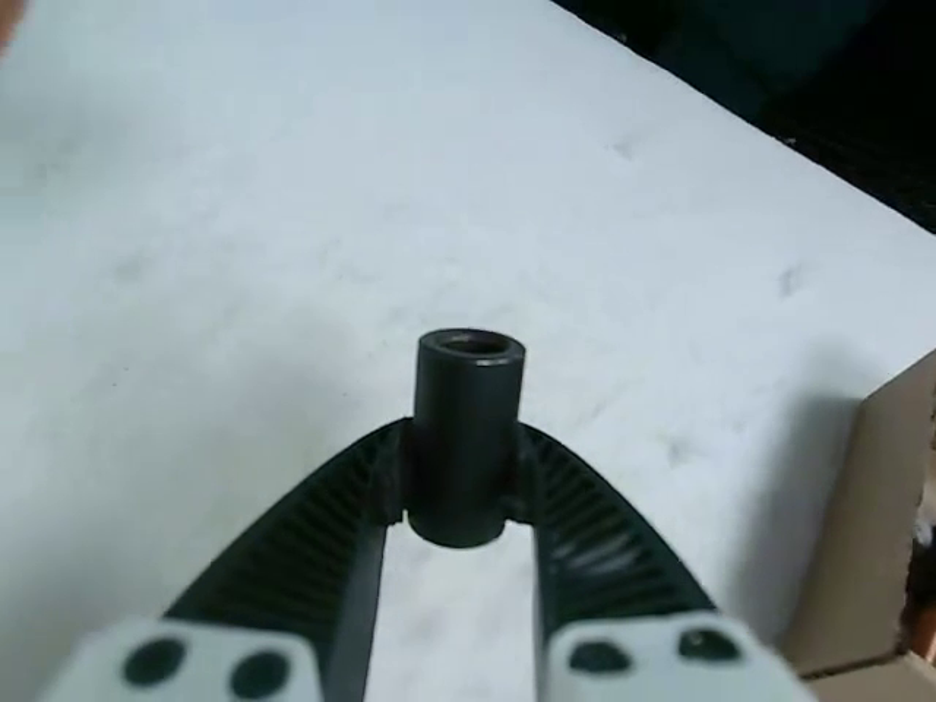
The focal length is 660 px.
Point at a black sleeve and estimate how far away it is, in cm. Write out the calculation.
Pixel: (465, 432)
Edges: (453, 547), (474, 329)
Size in the image = √((474 - 453)² + (547 - 329)²) = 219 px
True size ≈ 4.2 cm
Depth = focal length × true size / size in the image = 660 × 4.2 / 219 = 12.7 cm
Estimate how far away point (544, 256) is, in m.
0.307
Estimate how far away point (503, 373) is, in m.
0.120
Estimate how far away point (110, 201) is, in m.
0.265
